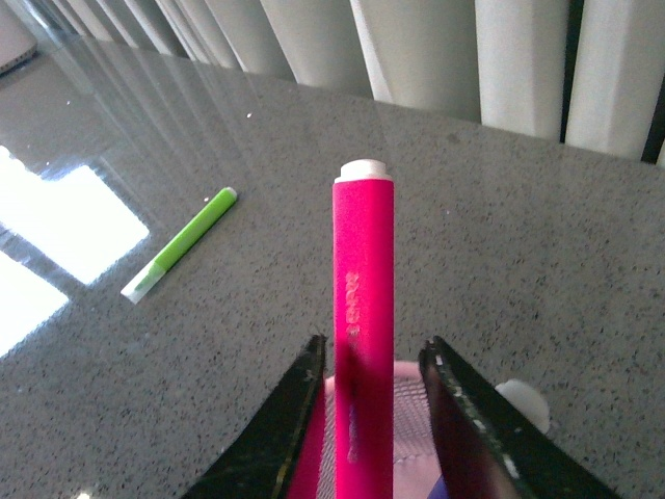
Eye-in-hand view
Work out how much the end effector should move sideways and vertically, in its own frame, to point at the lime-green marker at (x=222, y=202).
109 mm to the left and 77 mm down
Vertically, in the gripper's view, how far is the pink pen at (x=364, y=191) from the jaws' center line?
34 mm up
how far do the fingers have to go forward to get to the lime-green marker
~271 mm
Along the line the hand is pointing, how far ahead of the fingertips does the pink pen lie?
~15 mm
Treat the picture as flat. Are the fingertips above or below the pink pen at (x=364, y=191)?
below
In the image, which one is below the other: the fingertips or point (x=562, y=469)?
point (x=562, y=469)
